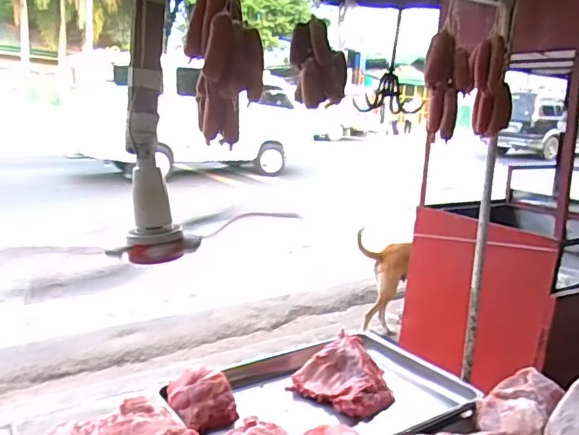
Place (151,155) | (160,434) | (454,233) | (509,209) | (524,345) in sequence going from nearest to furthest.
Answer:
(151,155)
(160,434)
(524,345)
(454,233)
(509,209)

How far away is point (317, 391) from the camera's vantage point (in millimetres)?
1151

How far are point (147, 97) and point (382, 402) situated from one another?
2.576ft

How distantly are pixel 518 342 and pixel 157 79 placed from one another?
1565 mm

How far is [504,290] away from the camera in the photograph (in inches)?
71.28

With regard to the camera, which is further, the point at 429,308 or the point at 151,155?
the point at 429,308

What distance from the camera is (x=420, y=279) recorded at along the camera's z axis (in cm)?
214.5

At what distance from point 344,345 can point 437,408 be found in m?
0.241

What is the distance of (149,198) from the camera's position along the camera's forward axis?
0.757m

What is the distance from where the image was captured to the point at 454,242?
6.531ft

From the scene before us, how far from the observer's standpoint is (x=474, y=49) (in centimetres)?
107.5

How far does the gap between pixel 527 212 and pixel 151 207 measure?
6.947ft

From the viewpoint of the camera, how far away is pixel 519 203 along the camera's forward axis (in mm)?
2480

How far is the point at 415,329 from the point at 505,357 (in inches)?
15.30

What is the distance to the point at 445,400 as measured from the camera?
112.3 centimetres

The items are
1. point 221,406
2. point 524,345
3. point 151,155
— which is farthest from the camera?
point 524,345

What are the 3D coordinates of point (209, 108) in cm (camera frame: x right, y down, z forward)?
(-11.5, -15.7, 77.5)

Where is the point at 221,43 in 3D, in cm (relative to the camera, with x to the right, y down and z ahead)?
(-9.2, -23.5, 72.7)

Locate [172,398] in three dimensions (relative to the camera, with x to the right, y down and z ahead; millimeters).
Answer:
(-225, 347, 1033)

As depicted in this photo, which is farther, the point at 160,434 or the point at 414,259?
the point at 414,259

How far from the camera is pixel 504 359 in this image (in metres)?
1.869

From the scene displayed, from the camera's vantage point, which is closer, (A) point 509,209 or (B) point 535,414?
(B) point 535,414

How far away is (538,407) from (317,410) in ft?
1.390
